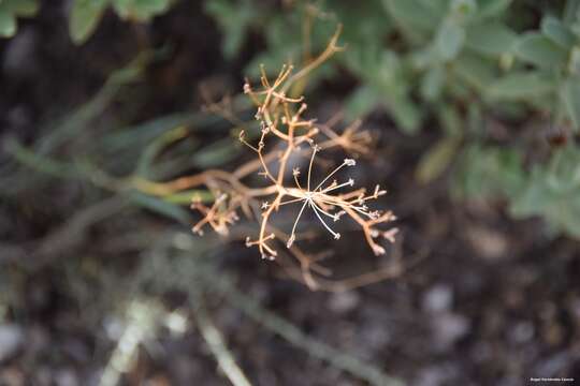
[request] What's the z-distance of the small stone @ (488, 242) from the camera? Tell me briefly.
[reply] Depth: 49.9 cm.
